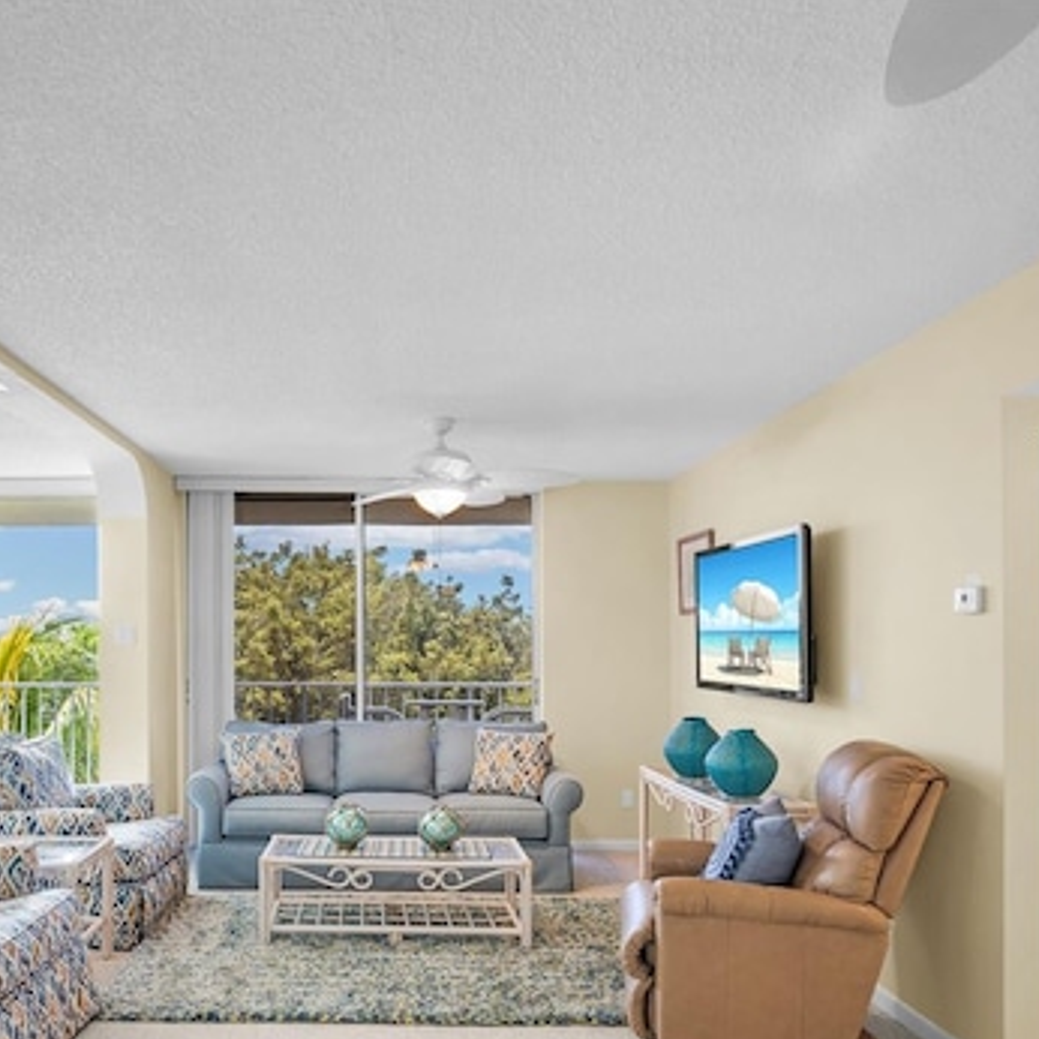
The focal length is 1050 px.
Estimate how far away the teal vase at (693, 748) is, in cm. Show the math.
Opposite edges: (700, 716), (678, 777)
Real span ~ 32.9 cm
Span in pixels = sqrt((700 - 678)**2 + (777 - 716)**2) = 65 px
Distance = focal length * real span / span in pixels = 1050 * 32.9 / 65 = 531.5 cm
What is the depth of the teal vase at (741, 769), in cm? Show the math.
Opposite edges: (703, 763), (778, 763)
Real span ~ 32.2 cm
Span in pixels = 778 - 703 = 75 px
Distance = focal length * real span / span in pixels = 1050 * 32.2 / 75 = 450.8 cm
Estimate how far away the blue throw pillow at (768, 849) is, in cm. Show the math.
Opposite edges: (768, 814), (768, 886)
Real span ~ 24.5 cm
Span in pixels = 886 - 814 = 72 px
Distance = focal length * real span / span in pixels = 1050 * 24.5 / 72 = 357.3 cm
